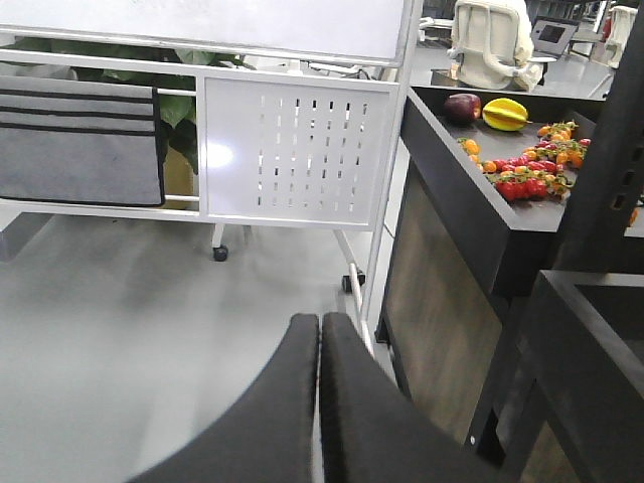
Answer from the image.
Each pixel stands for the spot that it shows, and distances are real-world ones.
The direct distance between point (26, 235) and point (386, 162) works out to one hundred thirty-six centimetres.
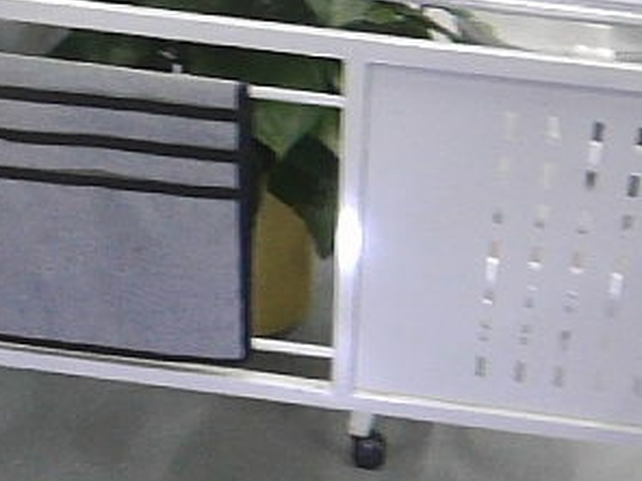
The direct distance between point (604, 360) and point (120, 466) works out to eighty-seven centimetres.
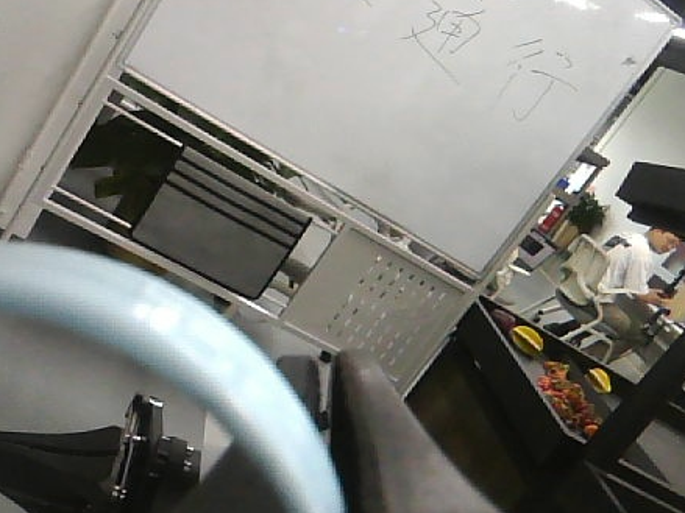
The direct distance between point (35, 362) and point (484, 28) works out to one hundred forty-eight centimetres.
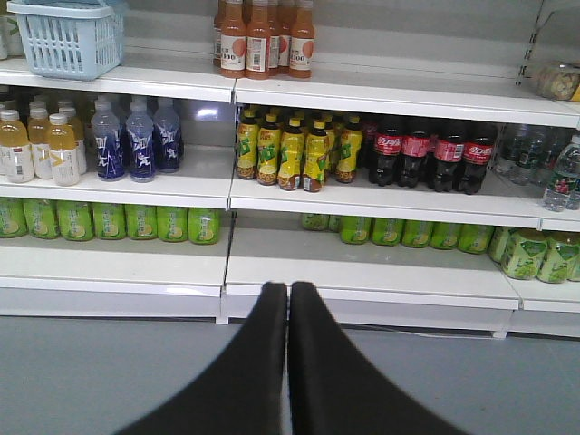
The direct distance between point (552, 217) and point (132, 286) works out to one hundred twenty centimetres.
